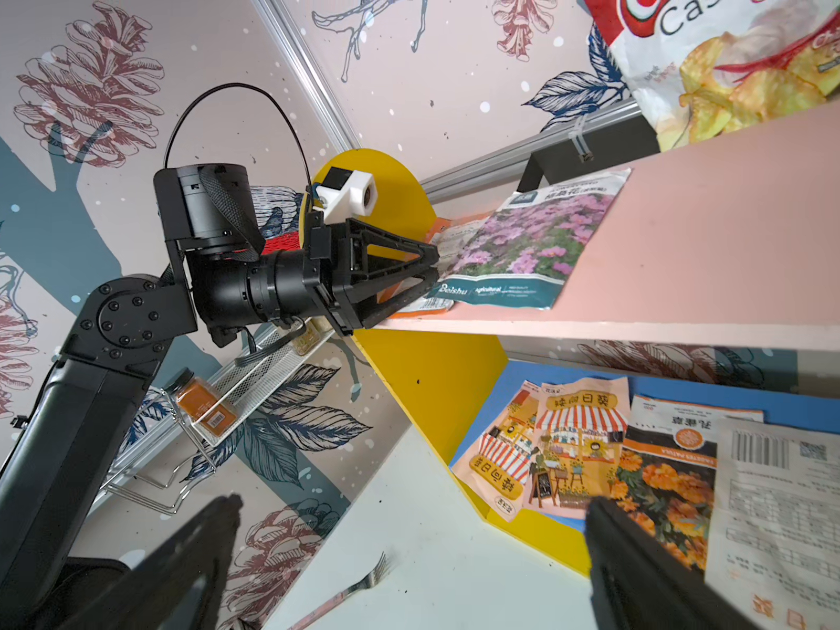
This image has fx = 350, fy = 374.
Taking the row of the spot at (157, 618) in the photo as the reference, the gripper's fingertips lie above it.
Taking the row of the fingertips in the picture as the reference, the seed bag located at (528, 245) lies above it.
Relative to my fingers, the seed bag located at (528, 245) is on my right.
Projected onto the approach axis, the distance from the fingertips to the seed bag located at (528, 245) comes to 8.3 inches.
